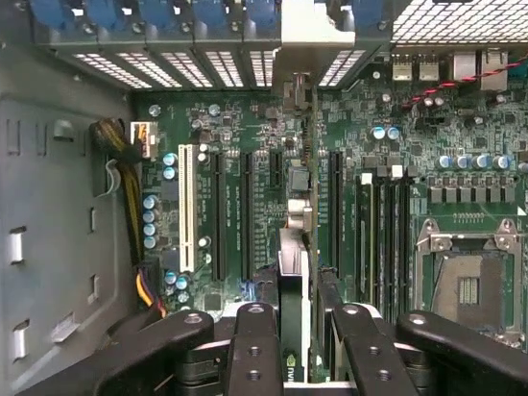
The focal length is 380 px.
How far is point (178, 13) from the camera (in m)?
0.152
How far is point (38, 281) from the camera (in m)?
0.160
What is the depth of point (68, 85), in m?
0.184
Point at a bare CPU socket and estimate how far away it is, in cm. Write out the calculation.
Position in the image: (468, 282)
Edges: (416, 279), (522, 281)
Span in the image = sqrt((522 - 416)**2 + (281 - 279)**2) = 106 px
Actual span ~ 7.6 cm
Depth = focal length * actual span / span in the image = 380 * 7.6 / 106 = 27.2 cm
